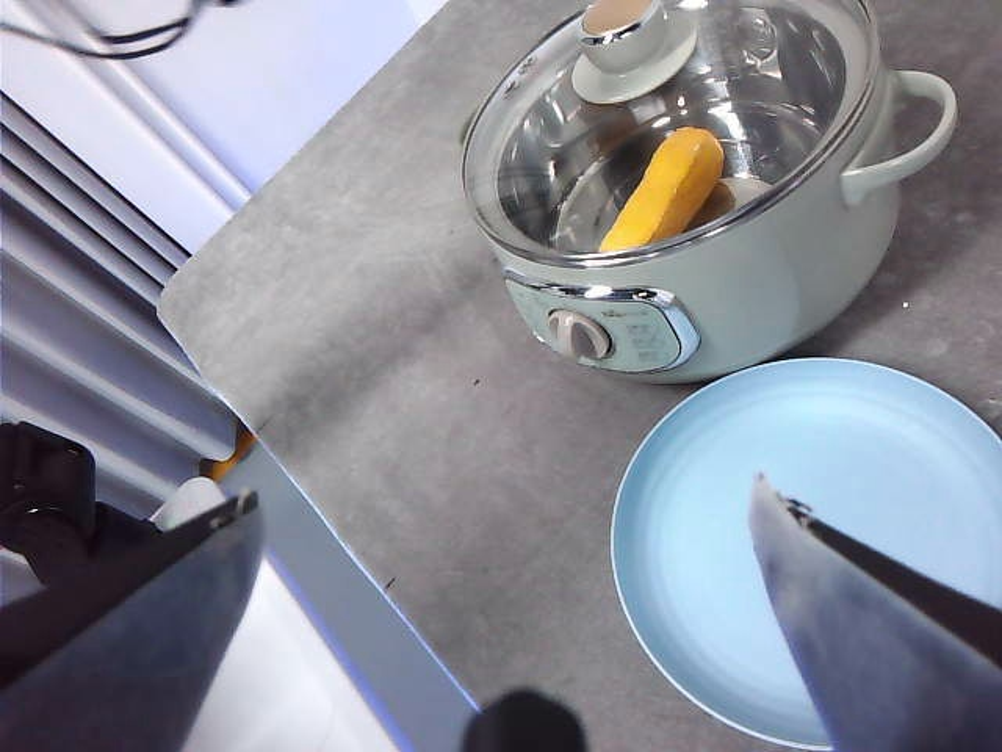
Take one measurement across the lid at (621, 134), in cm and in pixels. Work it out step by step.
Physical size ≈ 24.0 cm
Edge pixels: (463, 160), (868, 96)
Size in pixels = √((868 - 463)² + (160 - 96)²) = 410 px
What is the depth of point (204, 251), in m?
0.835
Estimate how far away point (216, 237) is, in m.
0.842
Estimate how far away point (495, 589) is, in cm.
43.4
